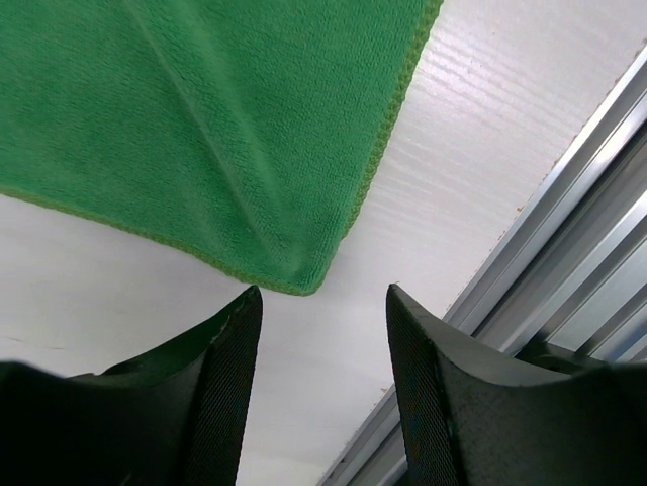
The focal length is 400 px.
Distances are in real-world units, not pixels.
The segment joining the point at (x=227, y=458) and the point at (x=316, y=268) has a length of 9.0 cm.
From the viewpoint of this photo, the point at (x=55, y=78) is 13.5 cm away.
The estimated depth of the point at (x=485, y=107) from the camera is 14.5 cm.
